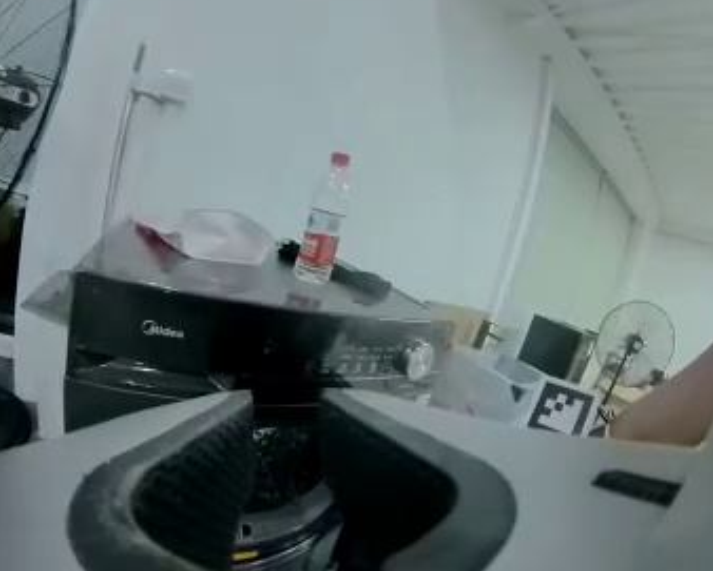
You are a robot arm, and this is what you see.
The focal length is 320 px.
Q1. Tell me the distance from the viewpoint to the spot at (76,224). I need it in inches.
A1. 28.2in

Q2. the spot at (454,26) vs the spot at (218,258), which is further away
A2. the spot at (454,26)

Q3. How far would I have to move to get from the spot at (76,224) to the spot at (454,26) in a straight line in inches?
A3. 70.0in

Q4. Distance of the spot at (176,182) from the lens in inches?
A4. 33.7in

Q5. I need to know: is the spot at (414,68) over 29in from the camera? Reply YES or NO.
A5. YES

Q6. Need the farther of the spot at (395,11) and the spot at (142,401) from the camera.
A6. the spot at (395,11)

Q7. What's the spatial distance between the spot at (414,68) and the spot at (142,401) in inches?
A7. 57.3in

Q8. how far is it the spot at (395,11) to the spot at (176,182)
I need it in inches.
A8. 44.4in

